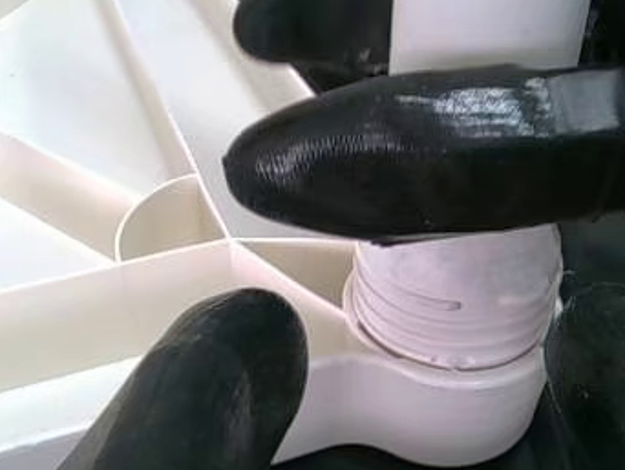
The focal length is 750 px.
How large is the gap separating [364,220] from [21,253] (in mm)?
149

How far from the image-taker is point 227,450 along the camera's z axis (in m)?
0.069

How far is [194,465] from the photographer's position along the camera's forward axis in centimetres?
6.4

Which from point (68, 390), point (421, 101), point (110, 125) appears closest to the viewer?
point (421, 101)

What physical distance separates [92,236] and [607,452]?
0.597 ft

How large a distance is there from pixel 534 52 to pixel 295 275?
85 millimetres

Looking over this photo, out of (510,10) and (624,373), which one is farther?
(510,10)

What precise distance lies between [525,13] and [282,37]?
0.074m

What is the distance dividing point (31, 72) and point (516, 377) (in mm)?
247

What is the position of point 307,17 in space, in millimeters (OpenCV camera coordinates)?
(-1, -50, 175)

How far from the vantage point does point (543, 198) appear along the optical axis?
0.103 meters

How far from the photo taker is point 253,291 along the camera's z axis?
0.098m

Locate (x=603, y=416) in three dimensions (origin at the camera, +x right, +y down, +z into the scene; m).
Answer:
(0.033, 0.020, 0.080)

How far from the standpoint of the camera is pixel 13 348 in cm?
16.9

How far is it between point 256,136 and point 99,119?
0.195 meters

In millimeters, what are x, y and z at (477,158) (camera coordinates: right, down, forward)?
(22, -10, 98)

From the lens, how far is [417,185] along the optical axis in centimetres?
10.1

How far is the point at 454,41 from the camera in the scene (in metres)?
0.119

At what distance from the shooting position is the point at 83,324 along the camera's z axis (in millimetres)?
172

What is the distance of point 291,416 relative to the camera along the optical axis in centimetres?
9.6

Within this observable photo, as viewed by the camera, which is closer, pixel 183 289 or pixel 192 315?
pixel 192 315

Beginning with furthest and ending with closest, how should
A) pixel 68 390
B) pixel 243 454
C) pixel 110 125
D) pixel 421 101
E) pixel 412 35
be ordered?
1. pixel 110 125
2. pixel 68 390
3. pixel 412 35
4. pixel 421 101
5. pixel 243 454
